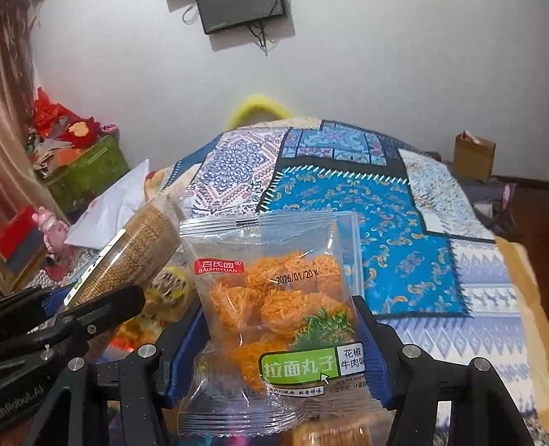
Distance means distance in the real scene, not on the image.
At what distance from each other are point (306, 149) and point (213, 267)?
38.9cm

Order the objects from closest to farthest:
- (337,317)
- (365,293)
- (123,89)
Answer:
(337,317), (365,293), (123,89)

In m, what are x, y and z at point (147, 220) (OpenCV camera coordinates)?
(-0.073, -0.002, 0.135)

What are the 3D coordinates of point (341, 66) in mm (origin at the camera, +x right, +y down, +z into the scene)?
(310, -746, 1025)

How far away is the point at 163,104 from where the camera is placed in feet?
4.21

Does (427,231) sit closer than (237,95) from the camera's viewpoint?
Yes

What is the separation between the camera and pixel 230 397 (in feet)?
0.26

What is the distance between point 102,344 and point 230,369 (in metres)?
0.07

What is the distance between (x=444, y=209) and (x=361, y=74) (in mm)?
989

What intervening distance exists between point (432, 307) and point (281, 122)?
21.11 inches

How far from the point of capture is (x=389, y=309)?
0.22 m

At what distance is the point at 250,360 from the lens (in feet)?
0.28

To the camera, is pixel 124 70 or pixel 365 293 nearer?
pixel 365 293

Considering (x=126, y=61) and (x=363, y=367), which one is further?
(x=126, y=61)

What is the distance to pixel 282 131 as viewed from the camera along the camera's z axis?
20.46 inches

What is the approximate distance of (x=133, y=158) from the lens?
1552mm

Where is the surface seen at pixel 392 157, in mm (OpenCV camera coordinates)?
(220, -125, 435)

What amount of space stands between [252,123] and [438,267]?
4.022 feet

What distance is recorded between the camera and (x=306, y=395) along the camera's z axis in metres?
0.08

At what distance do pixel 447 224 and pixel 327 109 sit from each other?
3.484 feet

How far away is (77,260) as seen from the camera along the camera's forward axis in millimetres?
684

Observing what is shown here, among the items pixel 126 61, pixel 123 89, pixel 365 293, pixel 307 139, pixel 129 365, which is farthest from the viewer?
pixel 123 89

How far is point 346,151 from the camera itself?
0.44m
